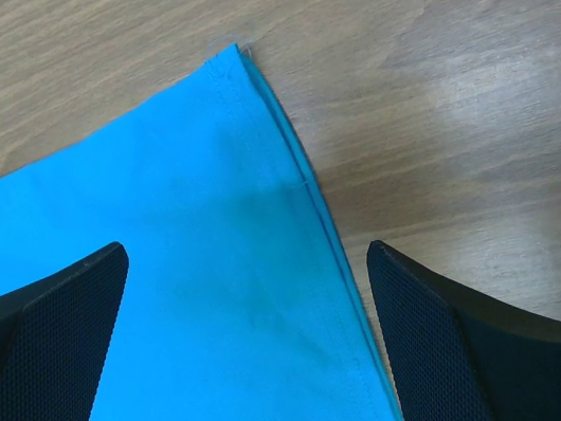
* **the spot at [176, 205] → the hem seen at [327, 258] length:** 0.084 m
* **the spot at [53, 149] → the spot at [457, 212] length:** 0.220 m
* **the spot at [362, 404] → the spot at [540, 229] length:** 0.119 m
